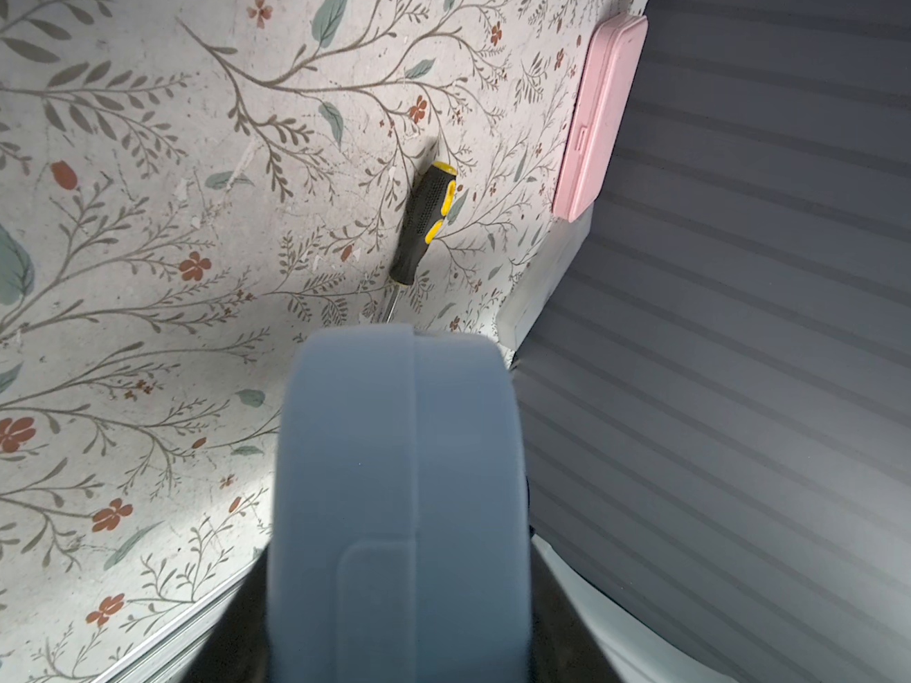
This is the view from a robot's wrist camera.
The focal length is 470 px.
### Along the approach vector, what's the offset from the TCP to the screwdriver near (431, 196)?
23.4 cm.

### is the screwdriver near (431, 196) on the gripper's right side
Yes

